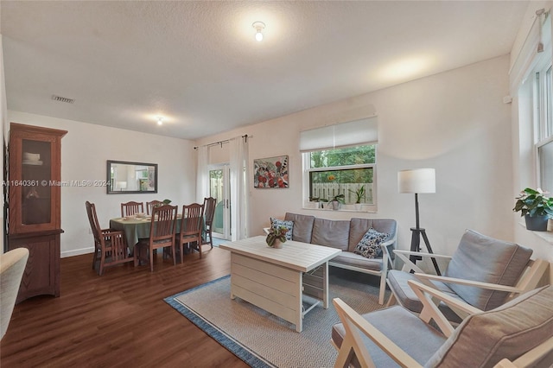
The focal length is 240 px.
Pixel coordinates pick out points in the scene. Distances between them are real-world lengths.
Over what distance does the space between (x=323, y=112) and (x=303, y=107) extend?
0.35m

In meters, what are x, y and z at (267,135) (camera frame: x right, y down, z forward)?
(-0.18, -0.97, 4.70)

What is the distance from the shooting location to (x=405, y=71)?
2.78 metres

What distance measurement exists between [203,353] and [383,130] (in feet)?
10.7

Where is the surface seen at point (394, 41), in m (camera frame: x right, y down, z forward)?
(1.09, -1.32, 2.19)

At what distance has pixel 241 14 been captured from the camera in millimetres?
1815

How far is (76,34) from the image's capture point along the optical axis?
6.72ft

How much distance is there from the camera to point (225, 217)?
19.3 feet

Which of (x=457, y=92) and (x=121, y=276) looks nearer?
(x=457, y=92)

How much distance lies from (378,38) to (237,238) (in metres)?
4.33

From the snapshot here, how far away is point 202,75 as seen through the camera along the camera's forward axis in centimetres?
282

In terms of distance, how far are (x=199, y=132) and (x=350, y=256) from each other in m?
4.39

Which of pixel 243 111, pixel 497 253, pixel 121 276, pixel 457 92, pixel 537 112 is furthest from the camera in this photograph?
pixel 243 111

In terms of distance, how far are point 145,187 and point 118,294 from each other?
3223mm

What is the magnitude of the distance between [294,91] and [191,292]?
293 centimetres

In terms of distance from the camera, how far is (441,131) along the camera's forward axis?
2.86m

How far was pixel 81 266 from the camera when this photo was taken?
380 centimetres

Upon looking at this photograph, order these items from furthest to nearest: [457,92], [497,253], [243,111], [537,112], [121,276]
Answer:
[243,111] > [121,276] > [457,92] > [537,112] > [497,253]

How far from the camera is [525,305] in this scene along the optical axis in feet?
2.75

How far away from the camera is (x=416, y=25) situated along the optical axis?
1.97 metres

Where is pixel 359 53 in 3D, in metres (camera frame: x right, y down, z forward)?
(0.83, -1.31, 2.38)

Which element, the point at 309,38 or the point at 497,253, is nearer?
the point at 497,253
